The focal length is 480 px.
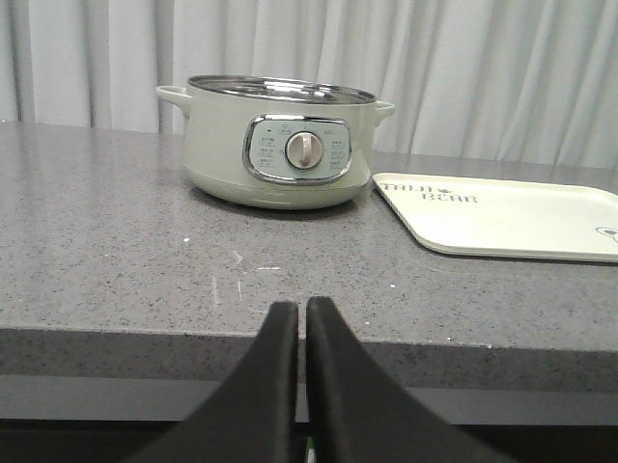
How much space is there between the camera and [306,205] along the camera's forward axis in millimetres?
550

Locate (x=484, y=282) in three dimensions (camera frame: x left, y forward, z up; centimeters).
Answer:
(-17.5, 44.9, -6.7)

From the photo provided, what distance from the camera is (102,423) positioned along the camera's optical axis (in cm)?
36.7

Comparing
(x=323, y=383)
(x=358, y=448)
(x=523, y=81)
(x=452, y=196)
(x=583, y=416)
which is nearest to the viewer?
(x=358, y=448)

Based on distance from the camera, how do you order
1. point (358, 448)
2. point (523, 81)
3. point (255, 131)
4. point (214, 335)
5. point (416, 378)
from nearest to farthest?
point (358, 448) < point (214, 335) < point (416, 378) < point (255, 131) < point (523, 81)

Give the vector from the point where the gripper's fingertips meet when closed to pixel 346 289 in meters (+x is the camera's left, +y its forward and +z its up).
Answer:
(-0.041, 0.288, -0.038)

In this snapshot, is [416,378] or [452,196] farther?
[452,196]

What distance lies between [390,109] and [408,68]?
1.122 feet

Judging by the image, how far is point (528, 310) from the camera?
406 millimetres

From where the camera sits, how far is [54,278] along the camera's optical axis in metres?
0.384

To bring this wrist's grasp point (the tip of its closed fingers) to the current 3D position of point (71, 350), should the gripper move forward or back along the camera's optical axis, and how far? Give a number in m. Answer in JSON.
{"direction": "forward", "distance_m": 0.211}

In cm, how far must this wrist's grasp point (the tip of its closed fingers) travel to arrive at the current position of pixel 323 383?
3.7

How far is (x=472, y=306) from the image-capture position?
40.3 centimetres

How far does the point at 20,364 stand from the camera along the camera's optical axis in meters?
0.333

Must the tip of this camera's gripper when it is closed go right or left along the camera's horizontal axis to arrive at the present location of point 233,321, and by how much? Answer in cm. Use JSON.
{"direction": "left", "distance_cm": 4.7}

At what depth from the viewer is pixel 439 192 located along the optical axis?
69.8 cm

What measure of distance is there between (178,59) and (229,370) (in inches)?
26.84

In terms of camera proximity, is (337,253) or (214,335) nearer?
(214,335)

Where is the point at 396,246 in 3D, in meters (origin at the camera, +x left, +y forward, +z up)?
(-0.105, 0.508, -0.038)

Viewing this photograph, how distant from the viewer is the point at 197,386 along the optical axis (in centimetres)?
35.5

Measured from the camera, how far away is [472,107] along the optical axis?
0.958 m

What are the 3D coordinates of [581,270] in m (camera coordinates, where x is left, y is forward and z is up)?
(-0.292, 0.494, -0.062)

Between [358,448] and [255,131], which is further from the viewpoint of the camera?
[255,131]

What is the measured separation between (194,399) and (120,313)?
0.279ft

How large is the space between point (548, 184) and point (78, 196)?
2.239 feet

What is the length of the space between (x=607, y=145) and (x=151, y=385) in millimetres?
1037

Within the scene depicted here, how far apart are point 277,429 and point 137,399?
33.2 cm
